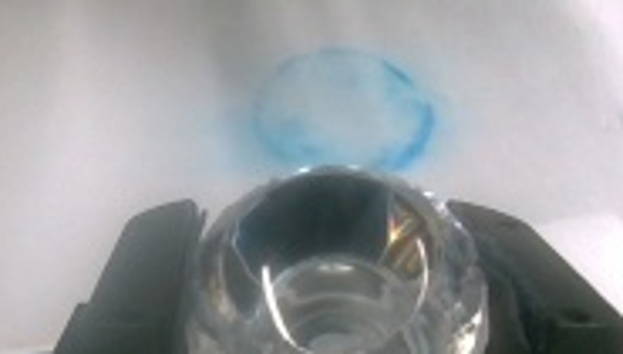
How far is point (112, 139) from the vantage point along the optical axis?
0.648 ft

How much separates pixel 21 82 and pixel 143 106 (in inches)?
1.53

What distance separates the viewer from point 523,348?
0.070 metres

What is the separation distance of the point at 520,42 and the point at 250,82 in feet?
0.255

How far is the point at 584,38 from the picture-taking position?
0.218 m

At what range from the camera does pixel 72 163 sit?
0.633 feet

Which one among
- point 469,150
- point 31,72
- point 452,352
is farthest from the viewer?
point 31,72

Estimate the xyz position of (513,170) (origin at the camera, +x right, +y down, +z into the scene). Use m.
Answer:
(0.051, -0.001, 0.190)

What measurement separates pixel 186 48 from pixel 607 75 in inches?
4.67

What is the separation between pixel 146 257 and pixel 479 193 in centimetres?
12.2

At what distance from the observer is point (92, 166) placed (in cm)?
19.2

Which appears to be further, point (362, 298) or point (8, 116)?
point (8, 116)

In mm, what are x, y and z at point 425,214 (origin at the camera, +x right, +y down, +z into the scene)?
(11, 4, 73)

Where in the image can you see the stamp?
(335, 345)

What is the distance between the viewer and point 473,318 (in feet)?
0.226

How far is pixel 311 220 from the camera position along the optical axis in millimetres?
75

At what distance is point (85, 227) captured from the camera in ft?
0.592

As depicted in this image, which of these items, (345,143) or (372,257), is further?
(345,143)
